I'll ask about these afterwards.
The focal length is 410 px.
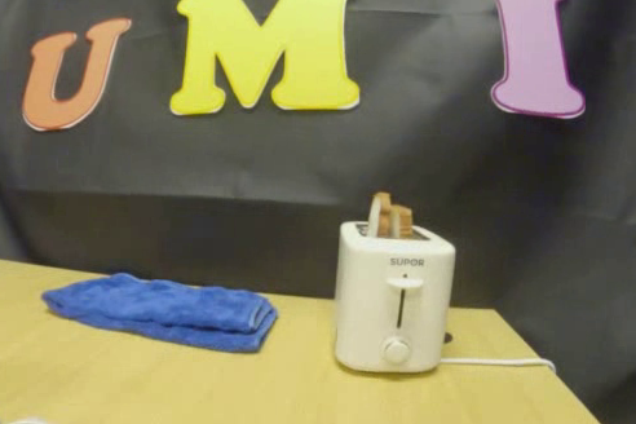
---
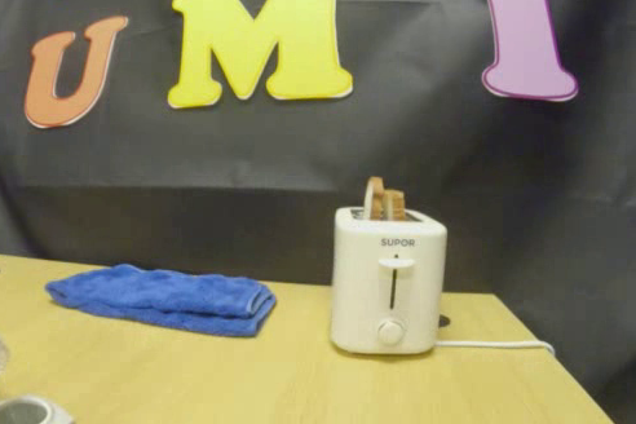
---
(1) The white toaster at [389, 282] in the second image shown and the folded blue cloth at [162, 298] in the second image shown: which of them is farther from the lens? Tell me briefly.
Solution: The folded blue cloth.
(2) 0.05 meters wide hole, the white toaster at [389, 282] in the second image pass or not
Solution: no
